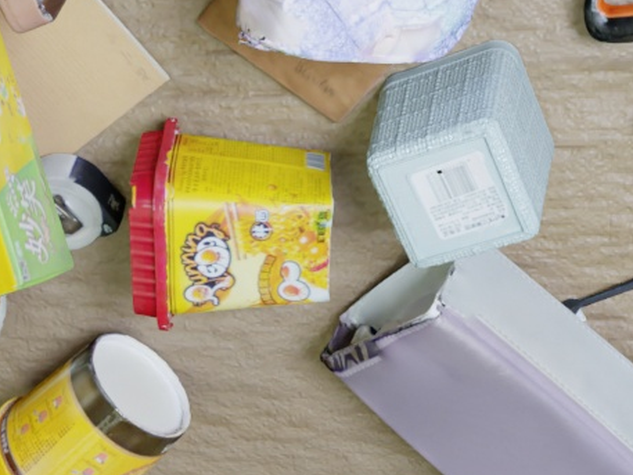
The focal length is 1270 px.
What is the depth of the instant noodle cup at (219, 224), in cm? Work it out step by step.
Edges: (168, 118), (168, 329)
Actual size ≈ 13.5 cm
Apparent size = 329 − 118 = 211 px
Depth = focal length × actual size / apparent size = 1270 × 13.5 / 211 = 81.3 cm
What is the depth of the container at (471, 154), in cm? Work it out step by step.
Edges: (428, 62), (493, 249)
Actual size ≈ 11.7 cm
Apparent size = √((493 − 428)² + (249 − 62)²) = 198 px
Depth = focal length × actual size / apparent size = 1270 × 11.7 / 198 = 75.0 cm
